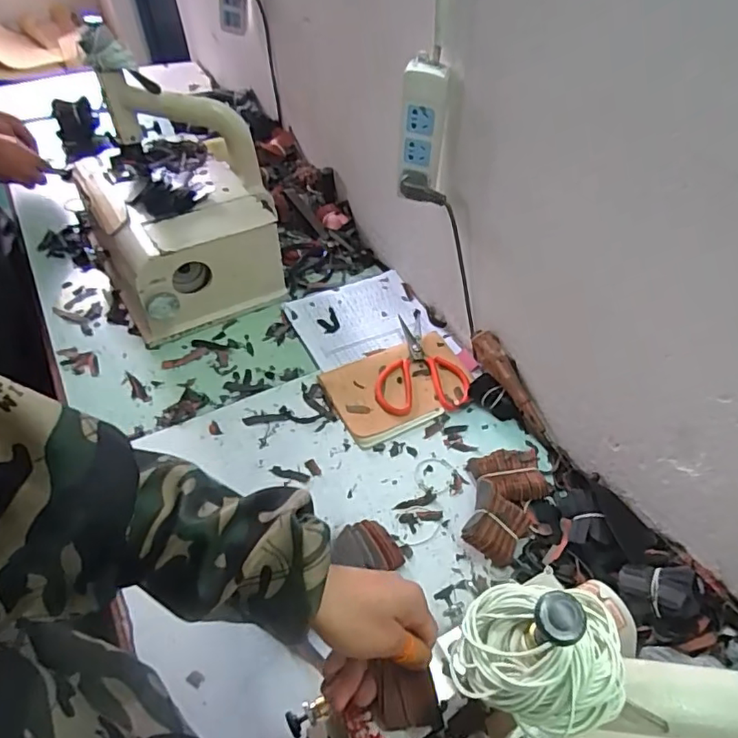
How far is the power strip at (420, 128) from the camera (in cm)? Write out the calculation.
Edges: (427, 55), (419, 201)
Real size parallel to the image plane ~ 18.5 cm
Apparent size = sqrt((427 - 419)**2 + (201 - 55)**2) = 146 px
Focal length ~ 550 px
Distance from the camera = focal length * real size / apparent size = 550 * 18.5 / 146 = 69.7 cm
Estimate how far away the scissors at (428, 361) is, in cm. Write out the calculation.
Edges: (401, 318), (401, 417)
Real size parallel to the image plane ~ 15.2 cm
Apparent size = 417 - 318 = 99 px
Distance from the camera = focal length * real size / apparent size = 550 * 15.2 / 99 = 84.4 cm
